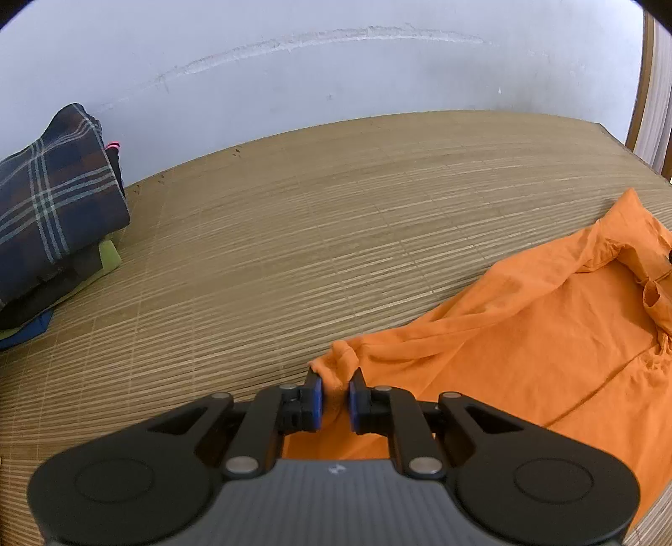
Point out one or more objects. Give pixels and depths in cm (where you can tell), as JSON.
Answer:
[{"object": "orange shirt", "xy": [525, 349], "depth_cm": 17.8}, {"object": "dark plaid garment", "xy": [50, 210]}, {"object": "bamboo mat", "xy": [294, 252], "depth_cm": 27.1}, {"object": "pale wall", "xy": [336, 75], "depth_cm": 43.6}]

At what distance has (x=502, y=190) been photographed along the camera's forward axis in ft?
0.999

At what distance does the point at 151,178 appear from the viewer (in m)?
0.435

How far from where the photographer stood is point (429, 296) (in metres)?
0.225

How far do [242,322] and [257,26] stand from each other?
444 millimetres

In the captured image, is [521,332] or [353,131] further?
[353,131]

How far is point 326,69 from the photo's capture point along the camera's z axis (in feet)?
1.398

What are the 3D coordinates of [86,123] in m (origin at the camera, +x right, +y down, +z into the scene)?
(-0.341, -0.238, 0.296)

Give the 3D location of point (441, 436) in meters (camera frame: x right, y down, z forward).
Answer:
(0.034, 0.044, 0.085)

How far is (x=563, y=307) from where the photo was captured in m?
0.195

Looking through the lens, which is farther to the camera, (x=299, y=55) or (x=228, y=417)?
(x=299, y=55)

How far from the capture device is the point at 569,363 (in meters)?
0.164

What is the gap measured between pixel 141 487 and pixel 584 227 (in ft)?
1.292

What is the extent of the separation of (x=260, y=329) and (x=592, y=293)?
27.2 cm

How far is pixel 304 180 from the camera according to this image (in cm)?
34.9

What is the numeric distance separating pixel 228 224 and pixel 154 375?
17.2 cm

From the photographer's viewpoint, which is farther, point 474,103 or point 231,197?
point 474,103

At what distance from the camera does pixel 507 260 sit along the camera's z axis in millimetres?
222
